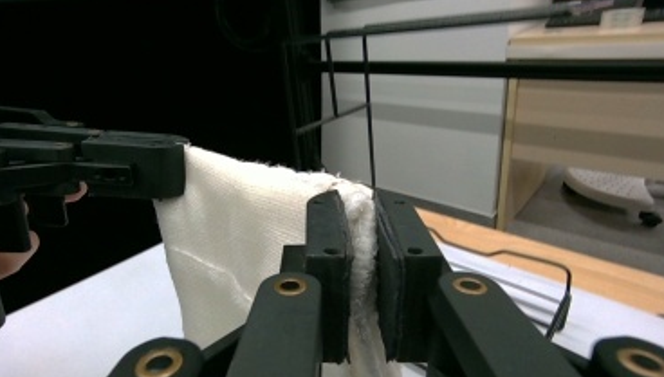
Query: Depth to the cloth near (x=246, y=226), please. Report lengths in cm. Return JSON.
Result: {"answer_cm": 14.4}
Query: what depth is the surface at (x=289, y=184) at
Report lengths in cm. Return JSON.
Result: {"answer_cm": 12.6}
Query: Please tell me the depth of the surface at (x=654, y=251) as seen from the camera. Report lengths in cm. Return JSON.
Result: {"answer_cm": 135.6}
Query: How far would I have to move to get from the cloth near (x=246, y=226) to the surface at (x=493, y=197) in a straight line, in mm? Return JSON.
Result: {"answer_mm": 1503}
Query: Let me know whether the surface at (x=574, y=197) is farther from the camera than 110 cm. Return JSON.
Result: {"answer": true}
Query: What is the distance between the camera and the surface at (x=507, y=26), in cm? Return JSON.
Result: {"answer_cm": 125.6}
